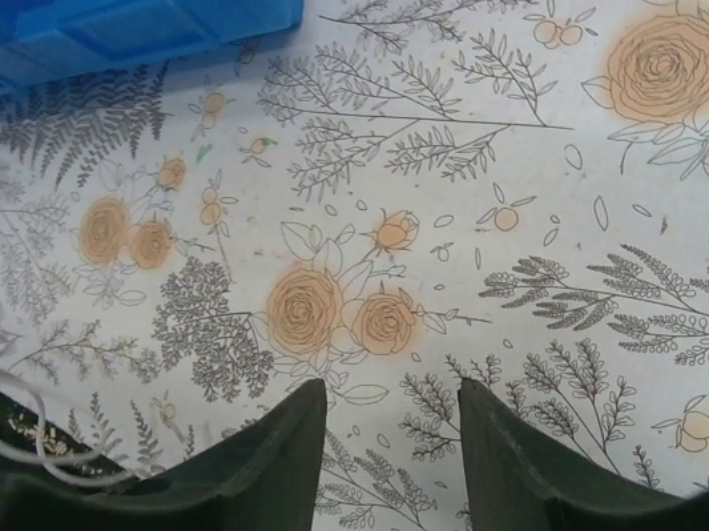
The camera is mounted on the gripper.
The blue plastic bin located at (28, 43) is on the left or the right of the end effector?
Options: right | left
left
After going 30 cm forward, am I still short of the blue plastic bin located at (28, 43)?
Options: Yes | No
No
